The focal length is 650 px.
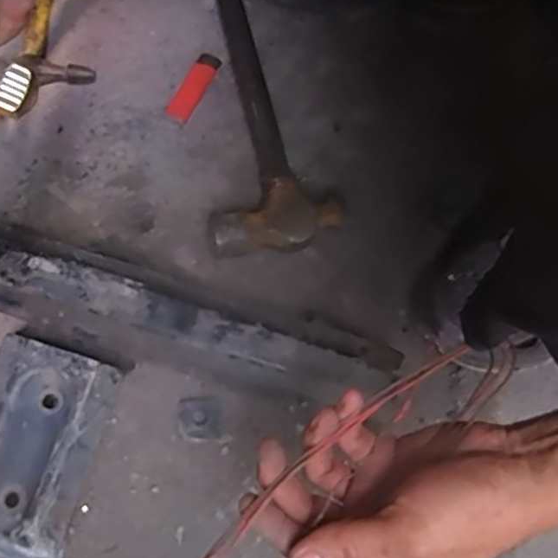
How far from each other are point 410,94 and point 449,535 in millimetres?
432

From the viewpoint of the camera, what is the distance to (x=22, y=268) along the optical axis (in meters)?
0.481

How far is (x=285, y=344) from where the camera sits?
47.9 centimetres

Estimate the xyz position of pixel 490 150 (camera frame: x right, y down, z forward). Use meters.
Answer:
(0.189, -0.117, 0.600)

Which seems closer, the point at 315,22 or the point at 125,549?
the point at 125,549

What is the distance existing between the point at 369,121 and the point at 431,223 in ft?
0.385

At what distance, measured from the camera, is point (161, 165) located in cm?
60.0

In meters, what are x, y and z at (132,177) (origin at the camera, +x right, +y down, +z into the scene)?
(-0.137, -0.095, 0.594)

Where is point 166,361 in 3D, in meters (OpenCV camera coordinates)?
(-0.087, 0.063, 0.496)

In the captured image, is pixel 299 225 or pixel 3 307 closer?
pixel 3 307

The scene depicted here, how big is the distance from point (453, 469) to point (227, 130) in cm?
39.0

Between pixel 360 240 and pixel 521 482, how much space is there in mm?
296

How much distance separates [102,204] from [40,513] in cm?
27.2

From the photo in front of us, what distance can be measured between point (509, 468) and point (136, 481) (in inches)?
11.61

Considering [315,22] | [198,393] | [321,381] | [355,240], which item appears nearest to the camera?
[321,381]

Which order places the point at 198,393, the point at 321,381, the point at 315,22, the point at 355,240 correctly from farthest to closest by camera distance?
the point at 315,22, the point at 355,240, the point at 198,393, the point at 321,381

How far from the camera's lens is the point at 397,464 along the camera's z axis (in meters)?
0.374

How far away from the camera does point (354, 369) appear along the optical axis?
1.571 ft

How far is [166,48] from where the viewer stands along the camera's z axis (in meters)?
0.641

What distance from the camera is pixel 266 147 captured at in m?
0.579

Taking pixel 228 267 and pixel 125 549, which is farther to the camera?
pixel 228 267

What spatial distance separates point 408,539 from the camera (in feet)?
1.053

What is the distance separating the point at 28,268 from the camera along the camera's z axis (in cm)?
48.1
